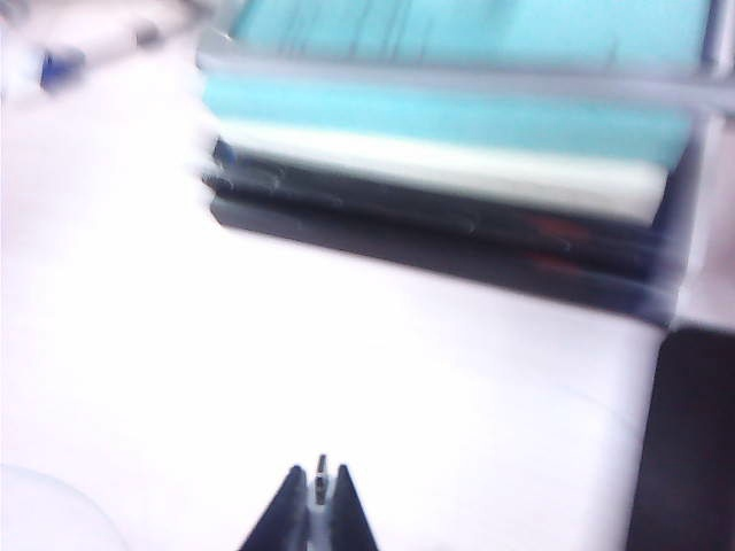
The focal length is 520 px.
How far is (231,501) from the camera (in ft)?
0.96

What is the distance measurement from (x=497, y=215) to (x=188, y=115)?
28.8 cm

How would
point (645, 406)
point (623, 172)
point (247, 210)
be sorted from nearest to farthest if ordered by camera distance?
point (623, 172), point (645, 406), point (247, 210)

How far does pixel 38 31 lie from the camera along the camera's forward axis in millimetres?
546

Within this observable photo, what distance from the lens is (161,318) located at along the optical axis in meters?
0.35

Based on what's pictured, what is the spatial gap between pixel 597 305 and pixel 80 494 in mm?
319

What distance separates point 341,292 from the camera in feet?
1.09

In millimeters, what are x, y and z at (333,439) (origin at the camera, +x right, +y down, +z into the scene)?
(-23, 93, 294)

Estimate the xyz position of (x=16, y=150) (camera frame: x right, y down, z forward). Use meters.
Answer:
(-0.320, -0.110, 0.469)

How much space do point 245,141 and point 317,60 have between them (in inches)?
2.77

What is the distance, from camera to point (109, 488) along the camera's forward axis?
1.024 feet

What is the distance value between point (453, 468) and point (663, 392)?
0.11 meters

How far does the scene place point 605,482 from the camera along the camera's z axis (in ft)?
0.84

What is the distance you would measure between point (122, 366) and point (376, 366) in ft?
0.56

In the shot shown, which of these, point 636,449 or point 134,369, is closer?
point 636,449

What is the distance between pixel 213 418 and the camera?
1.036 feet

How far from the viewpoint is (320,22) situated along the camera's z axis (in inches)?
11.69

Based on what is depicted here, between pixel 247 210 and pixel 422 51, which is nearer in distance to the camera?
pixel 422 51

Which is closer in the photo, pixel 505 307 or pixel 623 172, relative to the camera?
pixel 623 172

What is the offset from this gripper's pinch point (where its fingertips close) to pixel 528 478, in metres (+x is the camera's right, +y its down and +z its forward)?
(0.087, 0.066, 0.168)

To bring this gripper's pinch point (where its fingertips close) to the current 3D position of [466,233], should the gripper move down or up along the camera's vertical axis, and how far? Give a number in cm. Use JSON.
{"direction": "up", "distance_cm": 5.9}

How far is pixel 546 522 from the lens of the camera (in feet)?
0.83

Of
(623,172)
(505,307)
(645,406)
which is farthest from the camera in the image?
(505,307)

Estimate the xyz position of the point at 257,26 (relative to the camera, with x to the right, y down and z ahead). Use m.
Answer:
(-0.068, -0.145, 0.308)

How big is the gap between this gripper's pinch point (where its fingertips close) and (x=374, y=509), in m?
0.20

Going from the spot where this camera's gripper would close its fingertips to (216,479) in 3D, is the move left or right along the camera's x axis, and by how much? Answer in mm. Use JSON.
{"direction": "left", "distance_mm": 81}

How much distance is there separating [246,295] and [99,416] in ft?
0.39
